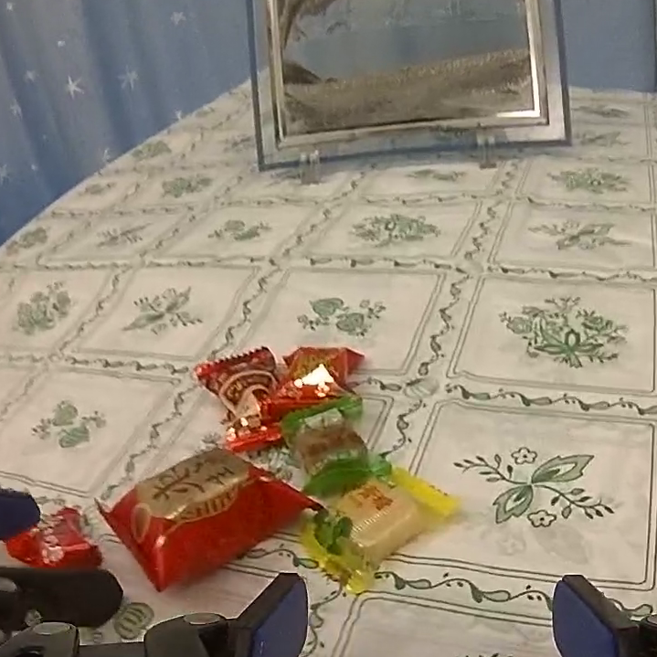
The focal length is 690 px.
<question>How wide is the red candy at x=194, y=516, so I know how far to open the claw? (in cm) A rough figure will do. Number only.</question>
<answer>3</answer>
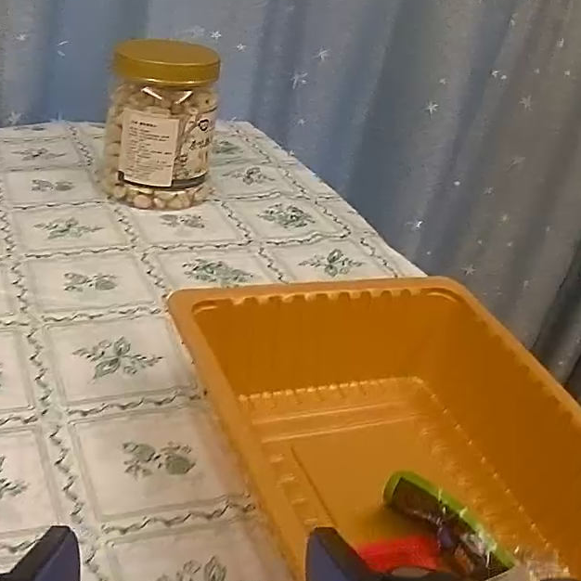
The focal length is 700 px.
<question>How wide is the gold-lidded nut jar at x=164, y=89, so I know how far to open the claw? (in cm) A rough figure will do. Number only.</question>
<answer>9</answer>
